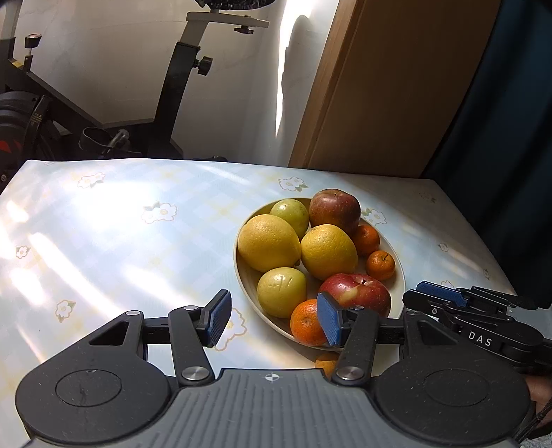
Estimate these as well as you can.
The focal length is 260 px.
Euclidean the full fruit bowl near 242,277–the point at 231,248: 6 cm.
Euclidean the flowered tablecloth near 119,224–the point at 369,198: 37 cm.
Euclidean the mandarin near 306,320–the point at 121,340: 14 cm.
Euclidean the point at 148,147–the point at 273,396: 77 cm.
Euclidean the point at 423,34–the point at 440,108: 17 cm.
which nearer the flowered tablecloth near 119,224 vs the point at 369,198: The flowered tablecloth near 119,224.
